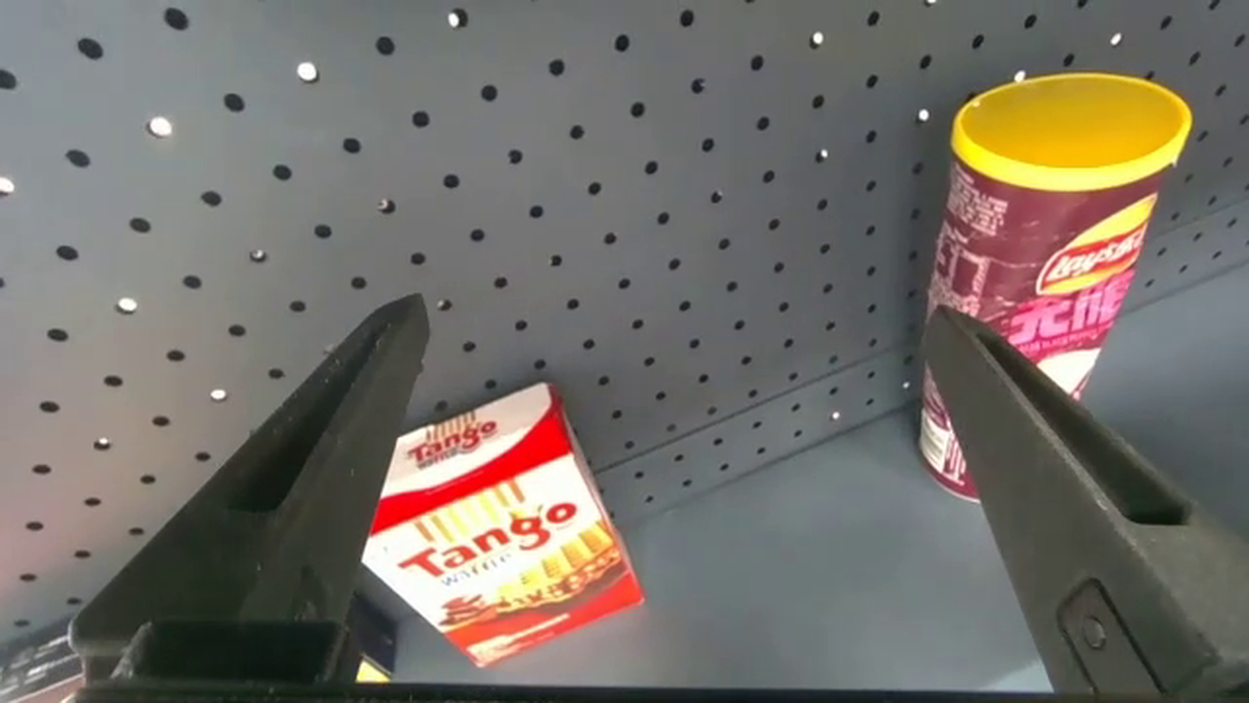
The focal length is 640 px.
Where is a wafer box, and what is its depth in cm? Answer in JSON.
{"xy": [496, 537], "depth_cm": 28.2}
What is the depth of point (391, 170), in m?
0.231
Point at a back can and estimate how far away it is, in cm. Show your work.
Pixel: (1056, 254)
Endpoints: (951, 179), (1140, 249)
Apparent size = sqrt((1140 - 951)^2 + (249 - 179)^2) = 202 px
True size: about 8.0 cm
Depth = focal length * true size / apparent size = 640 * 8.0 / 202 = 25.3 cm
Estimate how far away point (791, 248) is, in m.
0.310
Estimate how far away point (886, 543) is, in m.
0.352
